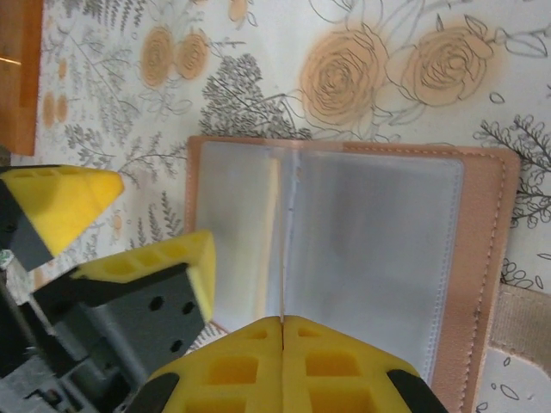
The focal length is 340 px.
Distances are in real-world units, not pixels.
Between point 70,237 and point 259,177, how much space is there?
13.5 centimetres

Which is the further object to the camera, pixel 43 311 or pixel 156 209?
pixel 156 209

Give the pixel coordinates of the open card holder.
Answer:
(379, 232)

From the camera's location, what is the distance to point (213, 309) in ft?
0.638

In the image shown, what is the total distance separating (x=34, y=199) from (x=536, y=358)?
24.0 cm

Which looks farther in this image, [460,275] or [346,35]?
[346,35]

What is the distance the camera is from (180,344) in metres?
0.140

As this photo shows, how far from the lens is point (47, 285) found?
0.372 feet

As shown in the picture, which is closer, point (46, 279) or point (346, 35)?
point (346, 35)

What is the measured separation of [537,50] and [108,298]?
0.152 meters

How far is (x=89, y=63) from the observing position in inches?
11.64

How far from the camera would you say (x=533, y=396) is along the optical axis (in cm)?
10.2

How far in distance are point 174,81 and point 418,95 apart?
0.510 feet

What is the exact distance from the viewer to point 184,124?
0.209 metres

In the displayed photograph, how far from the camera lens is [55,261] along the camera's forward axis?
365mm

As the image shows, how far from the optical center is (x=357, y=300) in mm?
137

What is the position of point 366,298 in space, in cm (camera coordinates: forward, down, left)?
(13.4, 3.7, -3.5)

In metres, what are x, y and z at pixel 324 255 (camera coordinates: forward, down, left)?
(0.145, 0.021, -0.020)
